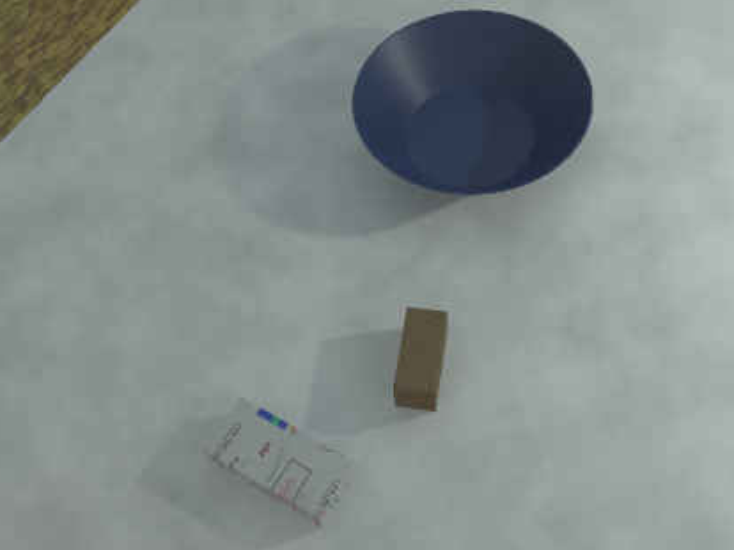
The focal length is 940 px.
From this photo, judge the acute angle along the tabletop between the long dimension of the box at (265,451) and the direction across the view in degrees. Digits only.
31
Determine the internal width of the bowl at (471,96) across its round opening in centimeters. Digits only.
18.5
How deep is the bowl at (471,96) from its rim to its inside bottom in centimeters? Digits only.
4.9
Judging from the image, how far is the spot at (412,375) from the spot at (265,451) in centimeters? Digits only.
11.5
